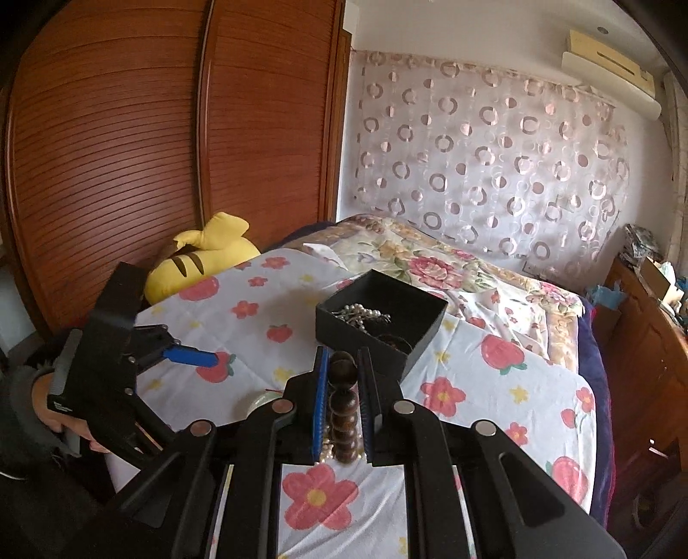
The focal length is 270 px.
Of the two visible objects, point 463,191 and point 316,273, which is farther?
point 463,191

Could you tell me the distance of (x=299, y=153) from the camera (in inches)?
43.98

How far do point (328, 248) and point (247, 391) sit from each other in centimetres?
87.4

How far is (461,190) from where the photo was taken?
5.842ft

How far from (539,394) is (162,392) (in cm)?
48.2

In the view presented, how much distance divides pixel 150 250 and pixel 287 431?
3.065 ft

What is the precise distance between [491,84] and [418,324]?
2.015m

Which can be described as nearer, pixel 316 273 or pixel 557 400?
pixel 557 400

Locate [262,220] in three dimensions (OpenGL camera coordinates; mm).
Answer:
(-354, 305, -1099)

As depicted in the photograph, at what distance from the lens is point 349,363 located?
116 mm

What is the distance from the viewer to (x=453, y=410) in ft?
0.856

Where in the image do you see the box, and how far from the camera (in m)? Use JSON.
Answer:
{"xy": [357, 336], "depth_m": 0.289}

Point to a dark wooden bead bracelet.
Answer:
(344, 409)

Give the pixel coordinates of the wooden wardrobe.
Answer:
[129, 151]

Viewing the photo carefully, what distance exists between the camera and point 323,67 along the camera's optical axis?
37.39 inches

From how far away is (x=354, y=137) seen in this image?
80.80 inches

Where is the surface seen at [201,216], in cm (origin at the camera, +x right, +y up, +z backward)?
(-50.8, 26.5, -83.0)

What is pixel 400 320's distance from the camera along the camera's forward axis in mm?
379

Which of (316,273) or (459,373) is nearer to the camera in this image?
(459,373)

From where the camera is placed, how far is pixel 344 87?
1783 millimetres
